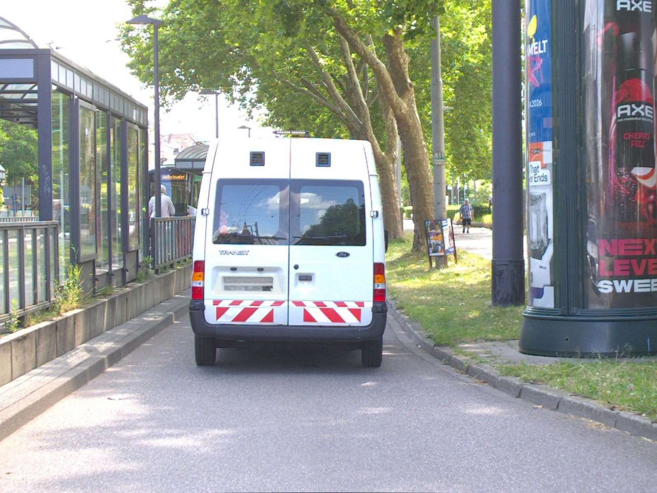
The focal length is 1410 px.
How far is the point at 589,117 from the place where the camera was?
46.3ft

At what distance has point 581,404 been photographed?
10794mm

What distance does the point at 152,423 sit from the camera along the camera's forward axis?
10.5 meters

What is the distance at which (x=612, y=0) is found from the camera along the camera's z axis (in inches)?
554

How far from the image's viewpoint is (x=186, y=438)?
9.81m

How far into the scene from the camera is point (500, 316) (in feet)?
65.8

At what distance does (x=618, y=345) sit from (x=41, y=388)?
5805mm

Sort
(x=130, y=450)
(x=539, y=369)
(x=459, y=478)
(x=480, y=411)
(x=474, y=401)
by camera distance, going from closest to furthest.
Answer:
(x=459, y=478) < (x=130, y=450) < (x=480, y=411) < (x=474, y=401) < (x=539, y=369)

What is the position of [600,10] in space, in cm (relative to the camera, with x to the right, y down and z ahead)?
(274, -236, 1416)

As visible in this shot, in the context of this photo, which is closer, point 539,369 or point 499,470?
point 499,470

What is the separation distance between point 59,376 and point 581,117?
225 inches

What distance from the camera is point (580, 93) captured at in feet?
46.2

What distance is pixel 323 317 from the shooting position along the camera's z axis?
43.1ft

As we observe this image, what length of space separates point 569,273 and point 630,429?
459 centimetres

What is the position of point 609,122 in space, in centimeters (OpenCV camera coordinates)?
(281, -123, 1410)

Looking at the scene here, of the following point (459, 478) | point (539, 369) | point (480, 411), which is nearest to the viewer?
point (459, 478)

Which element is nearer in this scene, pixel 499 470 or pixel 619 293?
pixel 499 470

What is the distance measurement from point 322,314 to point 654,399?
3.46 metres

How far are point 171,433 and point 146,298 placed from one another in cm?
973

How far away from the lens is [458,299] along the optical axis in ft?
80.0

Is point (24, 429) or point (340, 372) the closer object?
point (24, 429)

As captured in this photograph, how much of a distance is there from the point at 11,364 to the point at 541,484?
5023 mm

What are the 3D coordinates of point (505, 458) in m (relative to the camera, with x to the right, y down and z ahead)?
(1.12, 1.32, 8.87)
